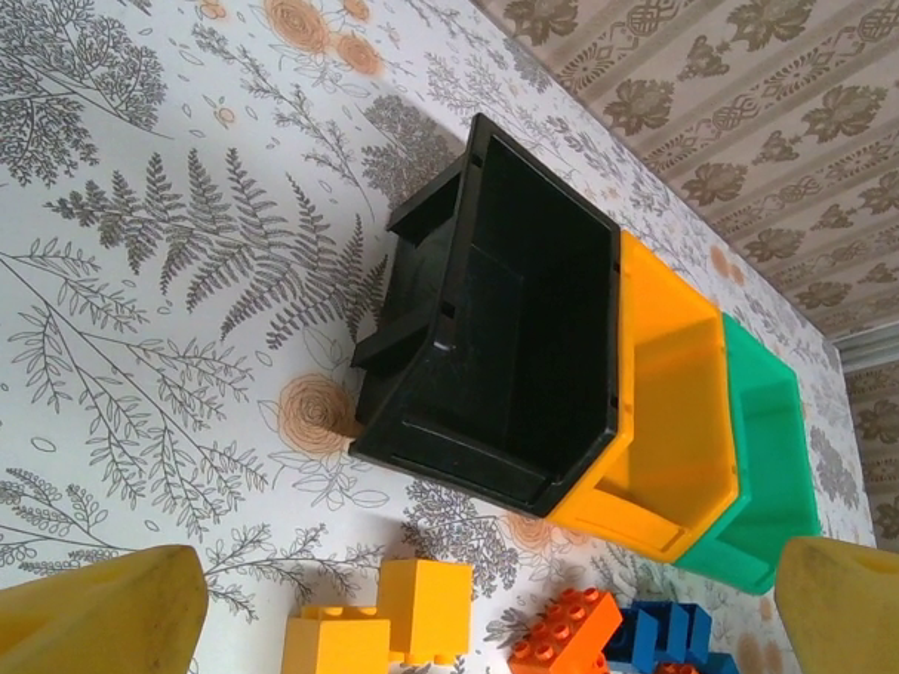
direction to move the yellow lego at <422, 593> to reach the orange brick at <560, 648>, left or right: right
the on-screen vertical direction for getting the yellow lego at <422, 593> to the black bin at <489, 399> is up
The displacement taking the orange brick at <560, 648> to the blue brick at <630, 651>, expressed in the camera's left/right, up/down and forward/back, is 4.5 centimetres to the right, 1.9 centimetres down and 3.5 centimetres forward.
